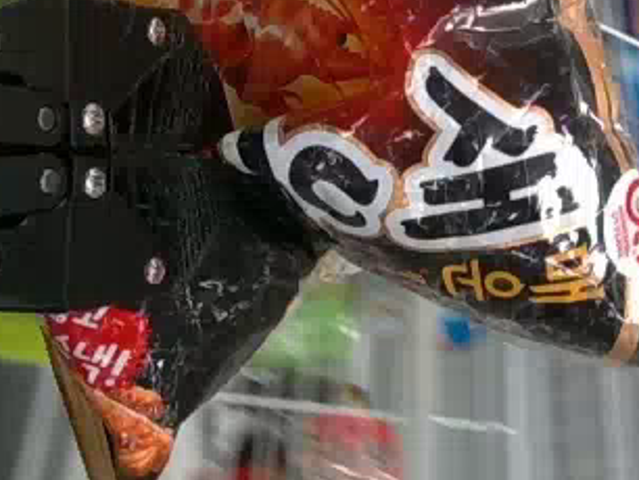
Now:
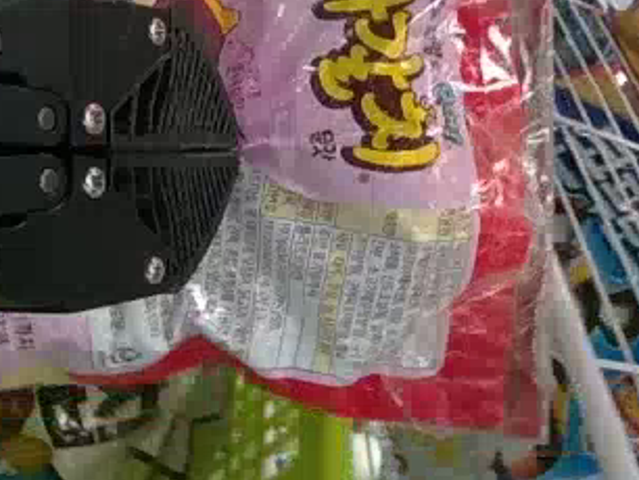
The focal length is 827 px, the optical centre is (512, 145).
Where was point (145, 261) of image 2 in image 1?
on the gripper
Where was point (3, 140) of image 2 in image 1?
on the gripper
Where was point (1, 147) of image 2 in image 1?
on the gripper
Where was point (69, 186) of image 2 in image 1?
on the gripper
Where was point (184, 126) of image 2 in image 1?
on the gripper
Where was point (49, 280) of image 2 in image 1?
on the gripper
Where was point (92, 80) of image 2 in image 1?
on the gripper
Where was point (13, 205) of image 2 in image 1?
on the gripper
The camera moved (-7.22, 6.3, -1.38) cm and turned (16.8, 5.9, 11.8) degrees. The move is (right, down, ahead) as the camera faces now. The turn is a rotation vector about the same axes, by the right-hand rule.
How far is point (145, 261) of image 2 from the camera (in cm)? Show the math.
Match in image 1: it moves with the camera, so can't triangulate
Depth by eye: about 14.2 cm
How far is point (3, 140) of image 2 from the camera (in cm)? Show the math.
Match in image 1: it moves with the camera, so can't triangulate
Depth by eye: about 11.0 cm
